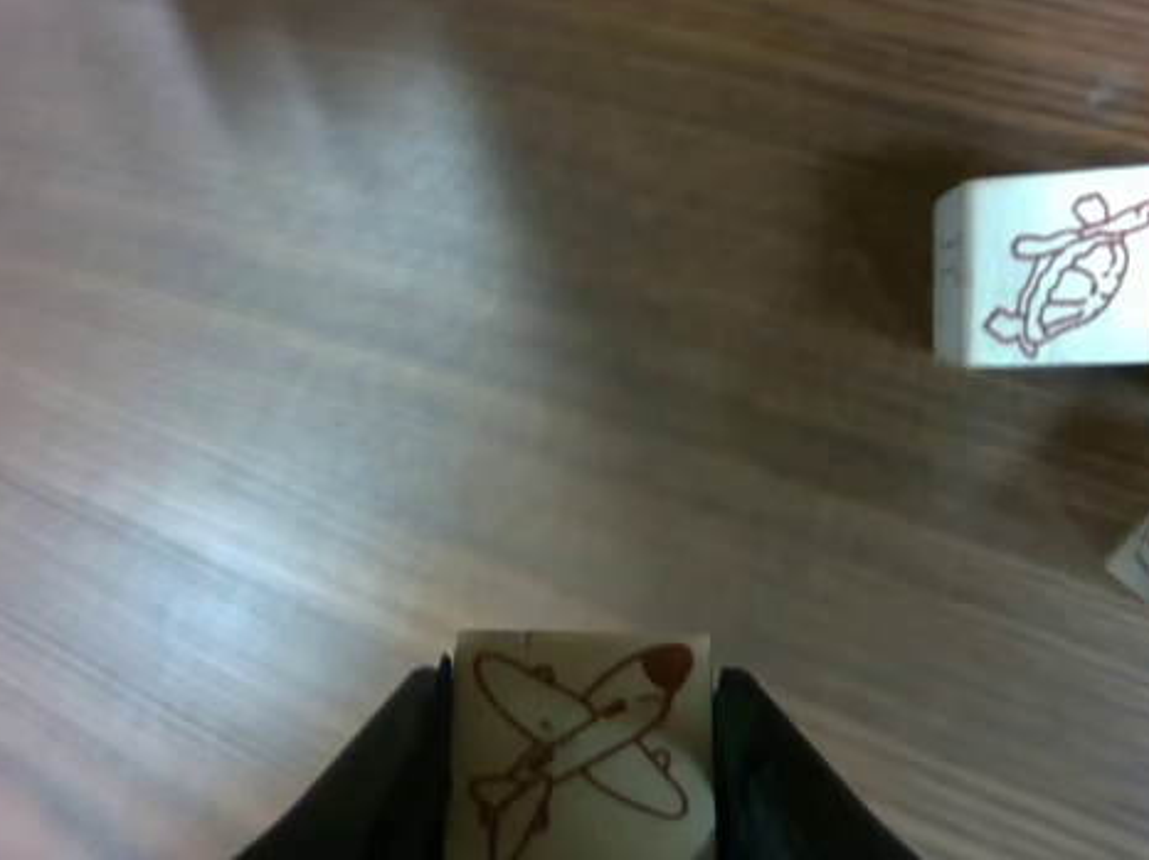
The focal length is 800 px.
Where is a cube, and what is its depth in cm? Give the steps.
Location: (1054, 240)
Endpoints: (1054, 173), (1054, 365)
Apparent size = 365 − 173 = 192 px
Real size ≈ 3.0 cm
Distance = focal length × real size ÷ apparent size = 800 × 3.0 ÷ 192 = 12.5 cm
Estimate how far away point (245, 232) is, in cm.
19.0
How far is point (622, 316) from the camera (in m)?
0.17
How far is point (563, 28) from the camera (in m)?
0.17
